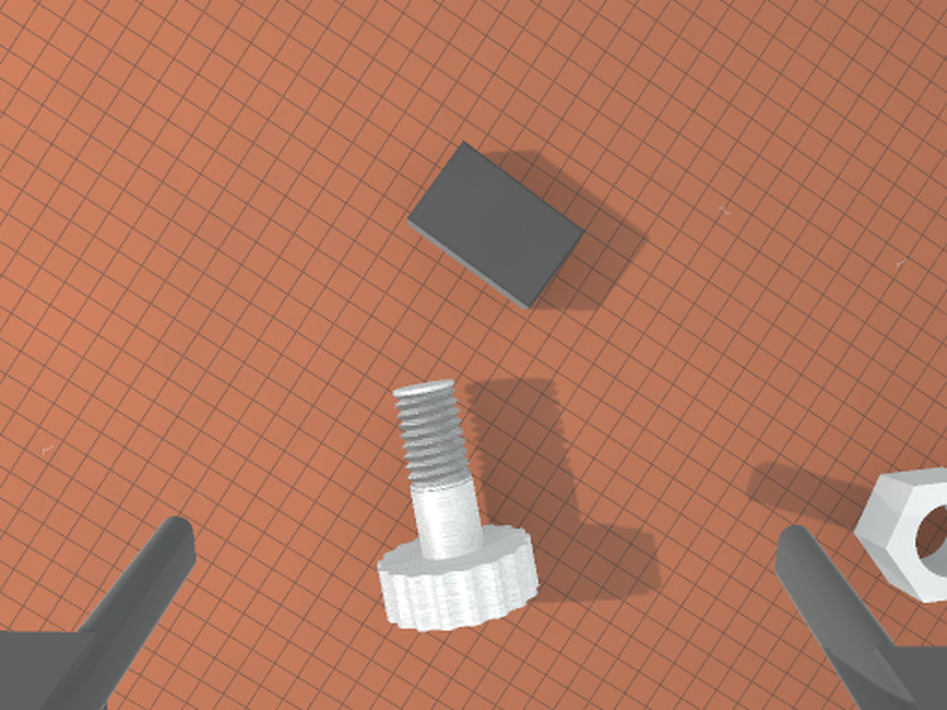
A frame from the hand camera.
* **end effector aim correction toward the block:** right 0 centimeters; up 4 centimeters
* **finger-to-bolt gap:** 9 centimeters
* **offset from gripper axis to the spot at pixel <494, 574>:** right 0 centimeters; down 5 centimeters
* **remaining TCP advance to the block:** 12 centimeters
